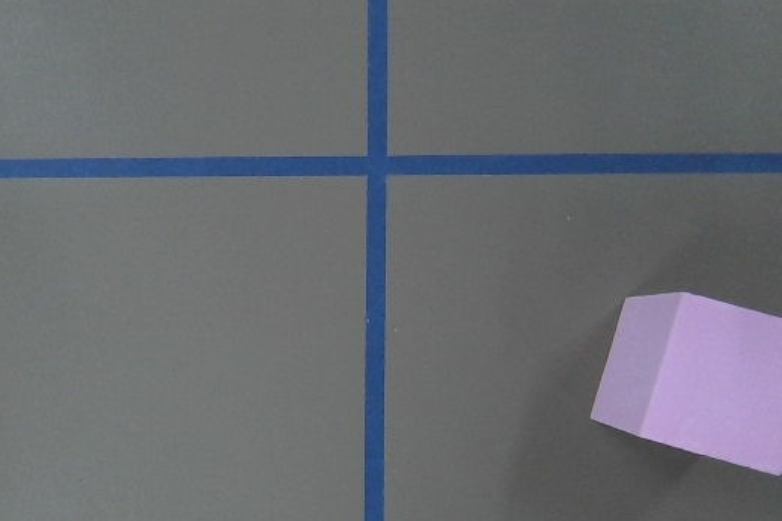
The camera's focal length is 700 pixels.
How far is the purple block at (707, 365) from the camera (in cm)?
29.5
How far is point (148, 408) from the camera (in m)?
0.383
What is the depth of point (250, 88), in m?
0.380
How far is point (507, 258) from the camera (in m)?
0.370
